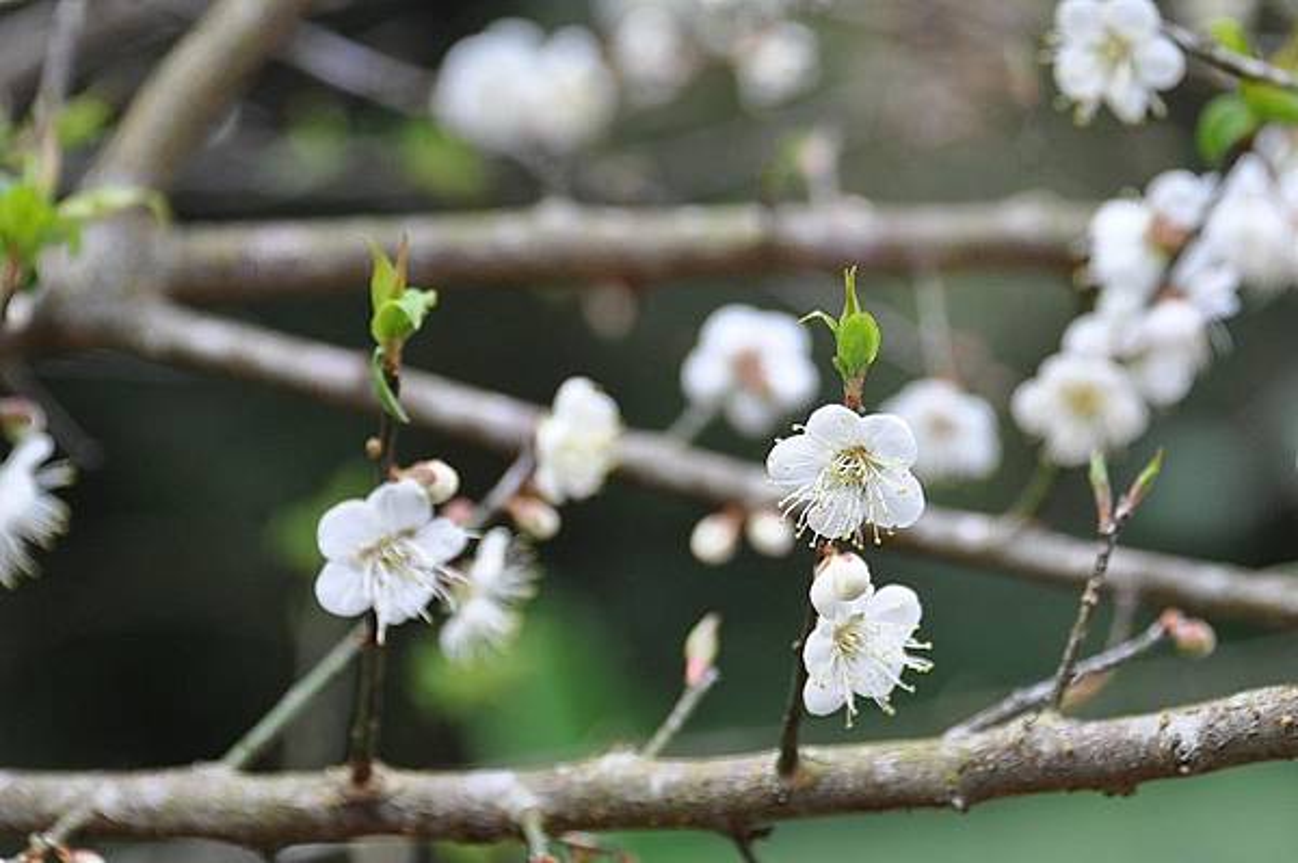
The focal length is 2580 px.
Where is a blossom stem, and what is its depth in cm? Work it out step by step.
Location: (1048, 686)
Opposite edges: (948, 736), (1167, 630)
Size in the image = √((1167 - 948)² + (736 - 630)²) = 243 px
Real size ≈ 3.5 cm
Depth = focal length · real size / size in the image = 2580 · 3.5 / 243 = 37.2 cm
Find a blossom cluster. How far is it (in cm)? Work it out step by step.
Location: (1164, 297)
Opposite edges: (1048, 457), (1290, 137)
Size in the image = √((1290 - 1048)² + (457 - 137)²) = 401 px
Real size ≈ 7.5 cm
Depth = focal length · real size / size in the image = 2580 · 7.5 / 401 = 48.3 cm
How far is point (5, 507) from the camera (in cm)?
43.9
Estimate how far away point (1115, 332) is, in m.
0.492
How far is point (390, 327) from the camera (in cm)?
35.4
